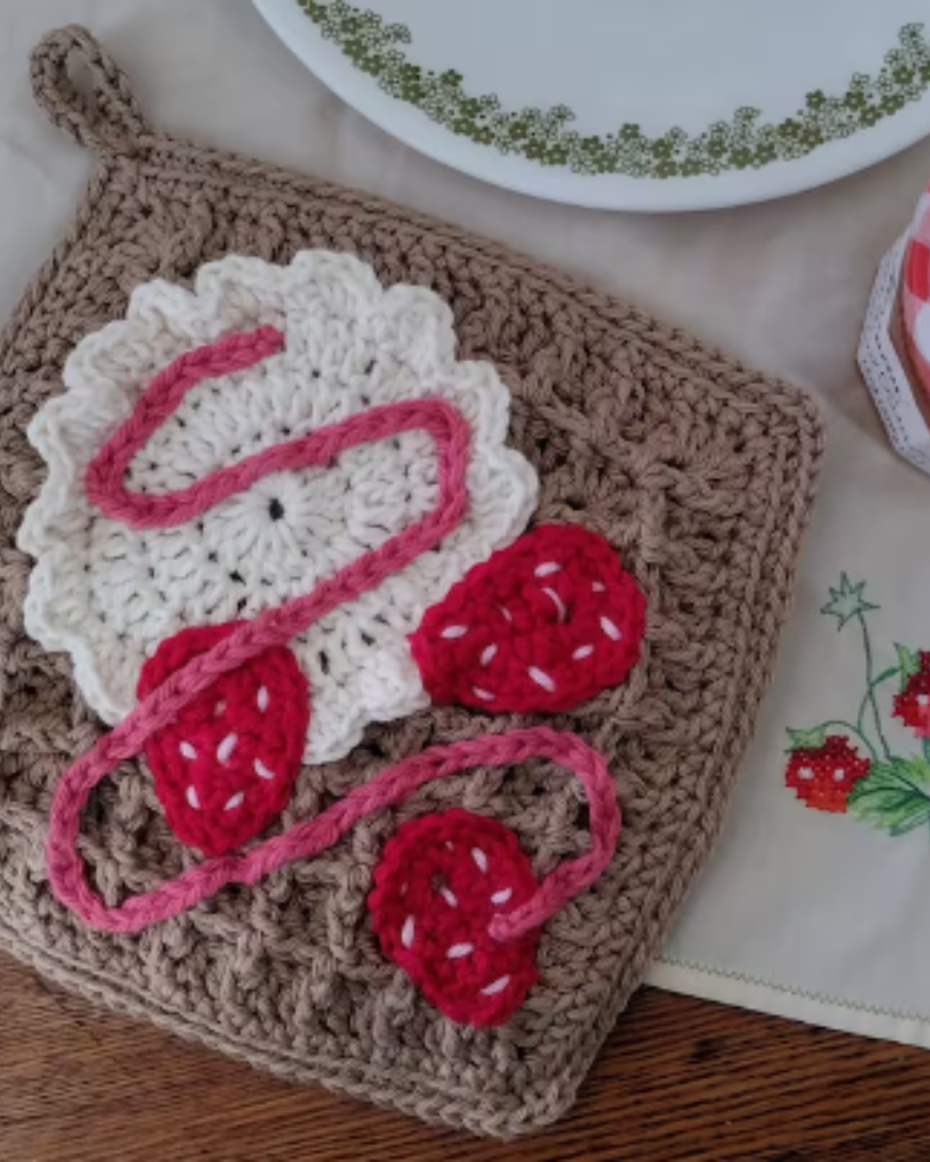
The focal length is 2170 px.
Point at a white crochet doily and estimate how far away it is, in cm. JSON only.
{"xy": [276, 513], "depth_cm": 60.7}
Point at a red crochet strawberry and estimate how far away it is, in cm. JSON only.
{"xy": [228, 743], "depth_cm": 58.8}
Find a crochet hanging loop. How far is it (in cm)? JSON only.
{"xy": [86, 96], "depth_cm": 65.3}
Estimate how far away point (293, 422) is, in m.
0.610
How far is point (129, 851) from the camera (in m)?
0.593
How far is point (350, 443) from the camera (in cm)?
60.5
